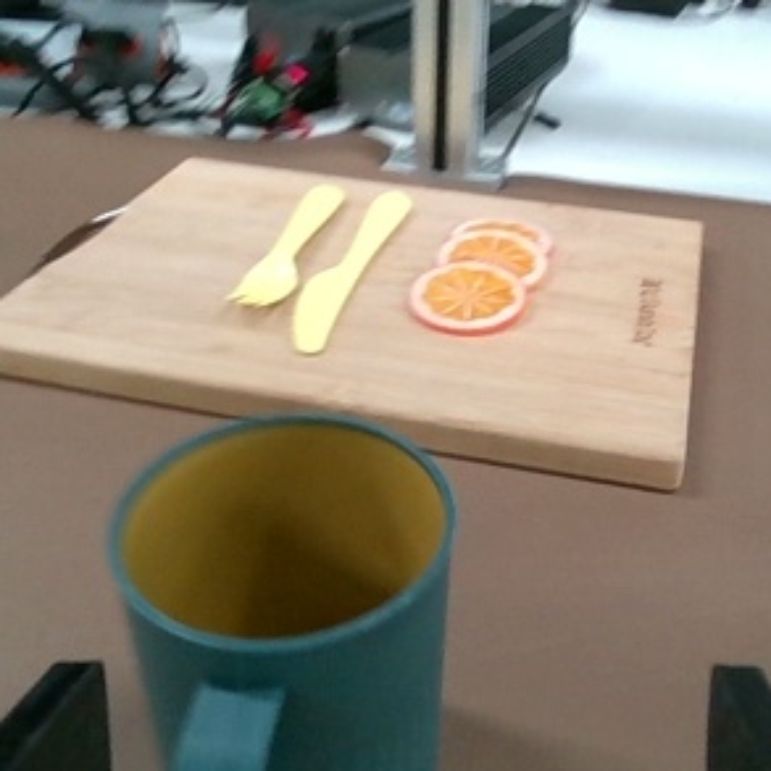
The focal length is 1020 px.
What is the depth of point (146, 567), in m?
0.24
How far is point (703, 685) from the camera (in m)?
0.32
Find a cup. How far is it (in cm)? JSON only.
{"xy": [280, 551], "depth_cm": 28.7}
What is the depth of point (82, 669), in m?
0.15
